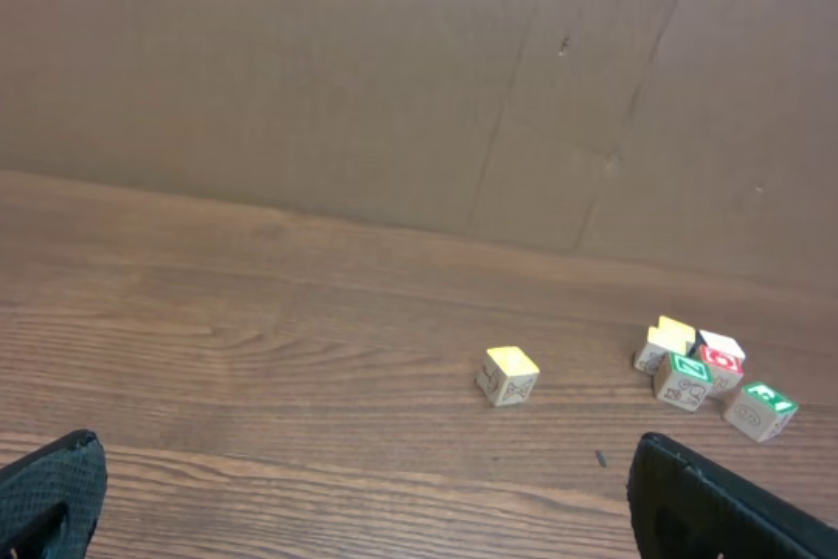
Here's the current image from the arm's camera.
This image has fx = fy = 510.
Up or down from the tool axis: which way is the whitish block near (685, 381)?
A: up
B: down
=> B
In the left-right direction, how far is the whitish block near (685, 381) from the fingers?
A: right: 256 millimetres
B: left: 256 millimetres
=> A
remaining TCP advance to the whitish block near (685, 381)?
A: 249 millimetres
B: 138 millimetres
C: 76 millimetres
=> A
